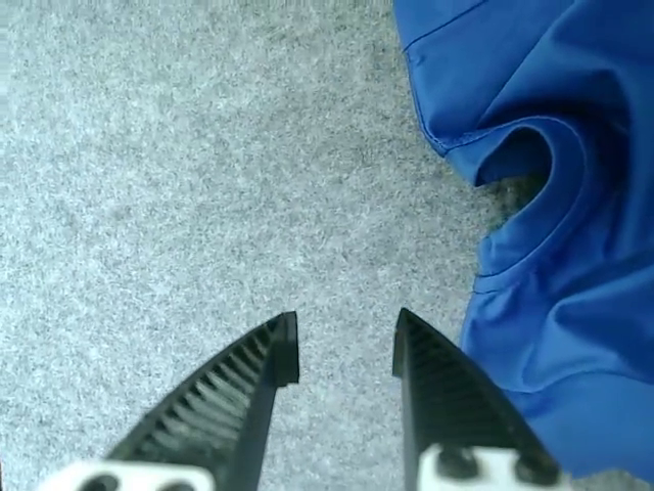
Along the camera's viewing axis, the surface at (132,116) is 29 cm out.
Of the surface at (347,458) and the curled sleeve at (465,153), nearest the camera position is the curled sleeve at (465,153).
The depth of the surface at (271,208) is 26 cm.
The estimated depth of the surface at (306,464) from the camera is 27 cm.
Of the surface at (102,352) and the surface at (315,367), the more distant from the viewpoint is the surface at (102,352).
